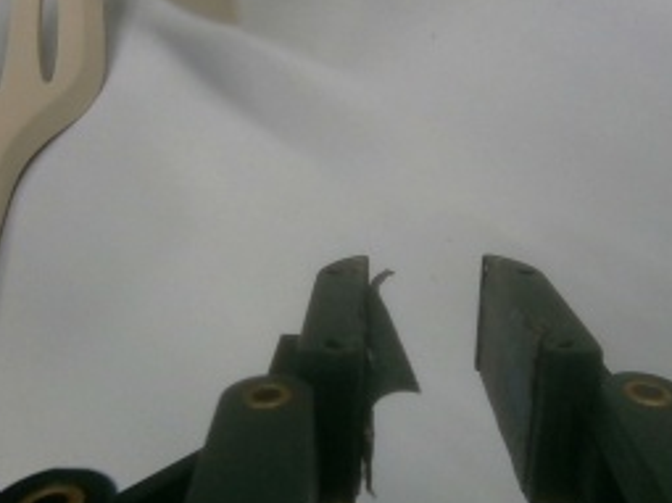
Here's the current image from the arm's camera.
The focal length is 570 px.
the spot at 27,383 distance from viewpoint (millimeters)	215
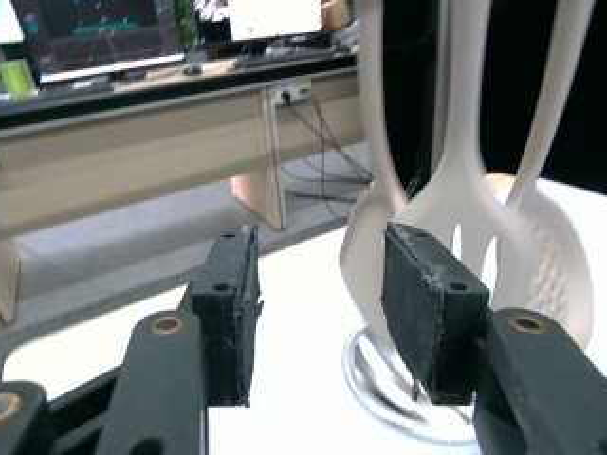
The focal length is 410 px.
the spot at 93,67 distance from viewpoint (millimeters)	1699
